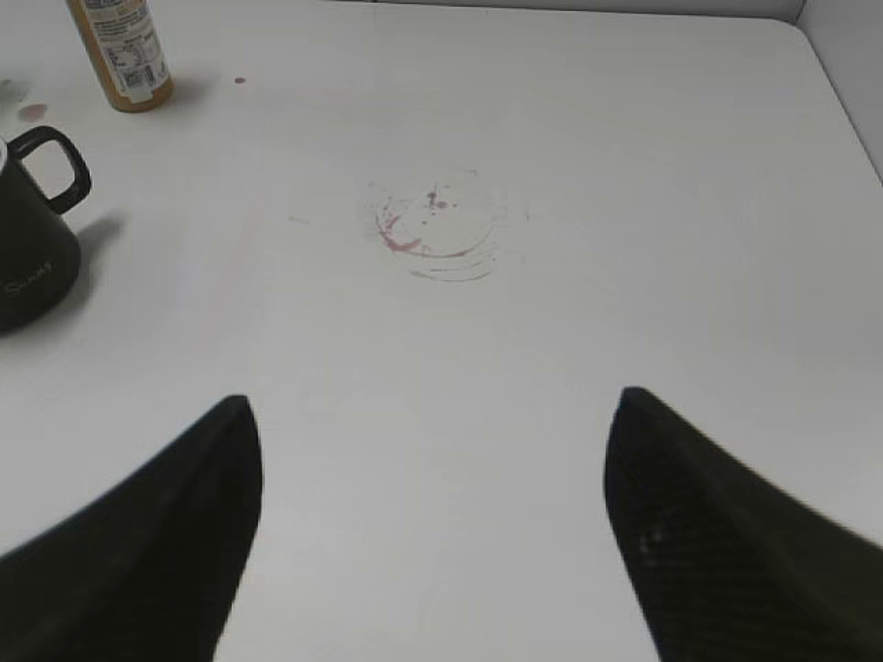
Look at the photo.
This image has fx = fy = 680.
> In the left-right direction, how far is the black mug at [35, 242] from the fingers? Reply in plain English.
Estimate: 21.9 centimetres to the left.
> Along the approach vector, what's the offset from the TCP to the black mug at [35, 242]? Reply in plain English.
Around 26.7 centimetres forward.
